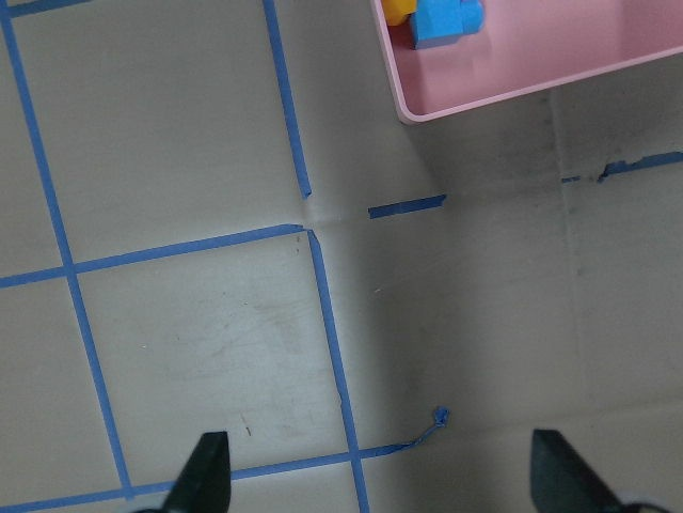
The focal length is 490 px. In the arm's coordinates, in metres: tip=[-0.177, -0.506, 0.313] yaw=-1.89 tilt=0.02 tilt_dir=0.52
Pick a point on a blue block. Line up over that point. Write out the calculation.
Blue block: pixel (440, 21)
Where the gripper would land: (363, 283)
Gap right in the image ≈ 0.066 m
Gap up in the image ≈ 0.224 m
Image right, in the arm's axes = (cos(yaw), sin(yaw)) = (cos(-1.89), sin(-1.89)) = (-0.314, -0.949)
Image up, in the arm's axes = (-sin(yaw), cos(yaw)) = (0.949, -0.314)
Move = gap right × image right + gap up × image up = 0.066 × (-0.314, -0.949) + 0.224 × (0.949, -0.314) = (0.192, -0.133) m
New position = tip + move = (-0.177, -0.506) + (0.192, -0.133) = (0.015, -0.639) m
Distance to move = √(0.192² + (-0.133)²) = 0.234 m
Already lined up (within 0.02 m)? 0.234 ≥ 0.02, so no
